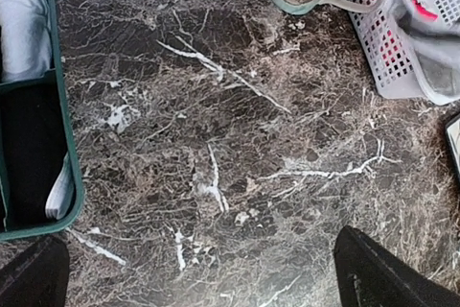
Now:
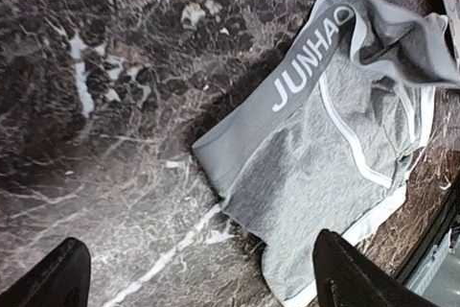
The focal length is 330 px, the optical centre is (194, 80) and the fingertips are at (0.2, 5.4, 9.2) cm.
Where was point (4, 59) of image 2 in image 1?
[141, 241]
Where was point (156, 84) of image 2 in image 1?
[218, 255]
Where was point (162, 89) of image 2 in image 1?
[221, 258]
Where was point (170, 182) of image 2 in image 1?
[221, 304]
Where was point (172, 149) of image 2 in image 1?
[224, 287]
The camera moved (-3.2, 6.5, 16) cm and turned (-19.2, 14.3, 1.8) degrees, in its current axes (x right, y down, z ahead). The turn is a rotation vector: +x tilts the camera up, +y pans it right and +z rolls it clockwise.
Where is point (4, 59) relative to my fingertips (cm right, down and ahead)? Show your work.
Match in image 1: (141, 241)
Lens distortion: too large to triangulate
Depth ≈ 13.4 cm
Right of the camera ≈ -8.8 cm
Down from the camera ≈ -1.0 cm
From the fingertips = (right, down, depth) − fingertips = (-8.8, -1.0, 13.4) − (0.2, 5.4, 9.2) = (-9.0, -6.4, 4.2) cm
Between the fingers? no
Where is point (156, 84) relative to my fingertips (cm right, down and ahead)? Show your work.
Match in image 1: (218, 255)
Lens distortion: too large to triangulate
Depth ≈ 16.9 cm
Right of the camera = (x − centre x) × depth / focal length = (156 − 194) × 16.9 / 330 = -1.9 cm
Down from the camera = (y − centre y) × depth / focal length = (84 − 80) × 16.9 / 330 = 0.2 cm
From the fingertips = (right, down, depth) − fingertips = (-1.9, 0.2, 16.9) − (0.2, 5.4, 9.2) = (-2.1, -5.2, 7.7) cm
Between the fingers? no
